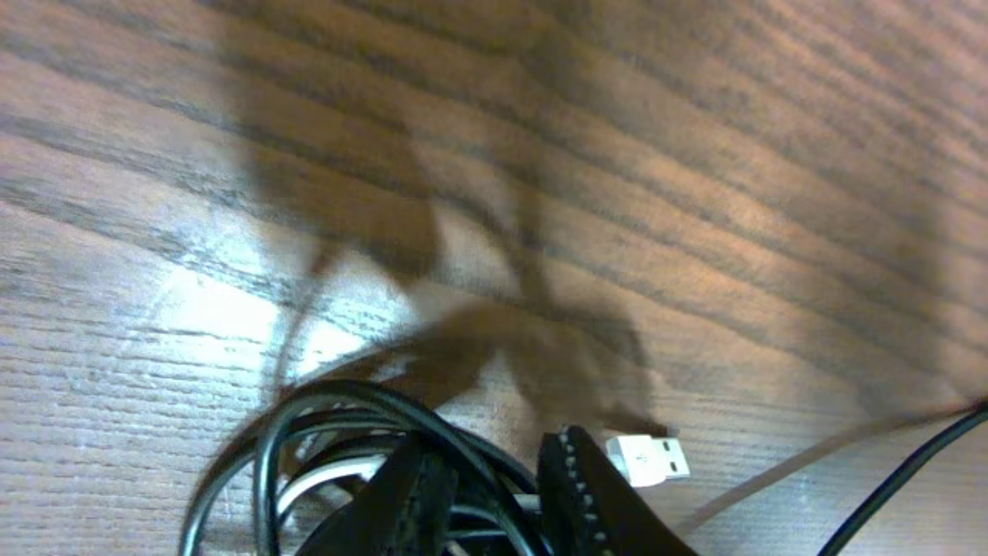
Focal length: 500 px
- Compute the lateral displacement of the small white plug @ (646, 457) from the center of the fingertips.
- Right 44 mm.
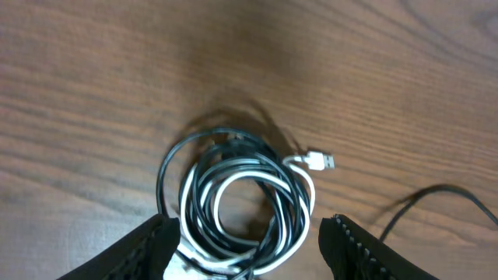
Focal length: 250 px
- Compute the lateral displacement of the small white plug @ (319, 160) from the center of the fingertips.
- Right 63 mm.
